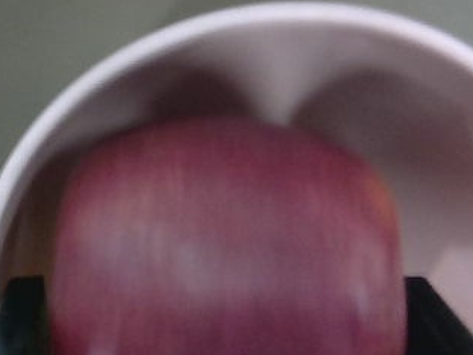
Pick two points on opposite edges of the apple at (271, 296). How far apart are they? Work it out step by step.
Physical size ≈ 6.6 cm
Endpoints: (49, 296), (404, 296)
Size in the image = 404 - 49 = 355 px
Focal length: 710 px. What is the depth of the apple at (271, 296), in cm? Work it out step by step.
Depth = focal length × physical size / size in the image = 710 × 6.6 / 355 = 13.2 cm
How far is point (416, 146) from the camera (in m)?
0.18
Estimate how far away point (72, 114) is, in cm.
15.1
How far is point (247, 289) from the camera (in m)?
0.12
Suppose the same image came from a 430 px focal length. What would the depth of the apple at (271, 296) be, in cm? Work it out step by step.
Depth = focal length × physical size / size in the image = 430 × 6.6 / 355 = 8.0 cm
